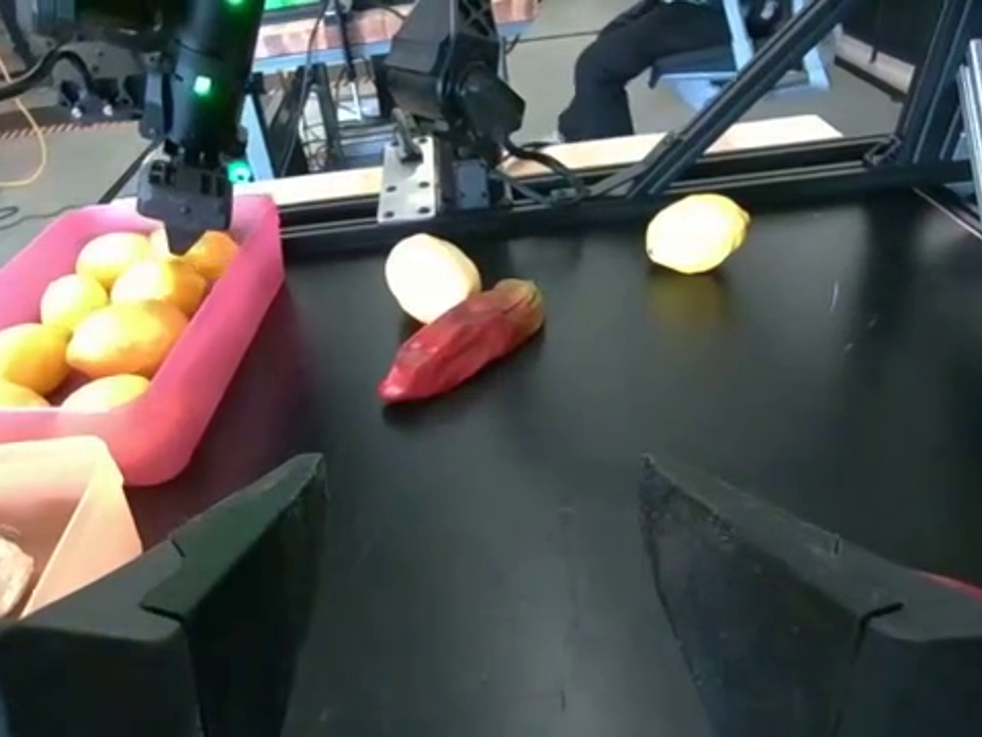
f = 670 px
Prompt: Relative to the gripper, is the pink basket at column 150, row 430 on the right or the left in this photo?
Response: Left.

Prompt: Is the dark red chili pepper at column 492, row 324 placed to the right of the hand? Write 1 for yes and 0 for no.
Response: 1

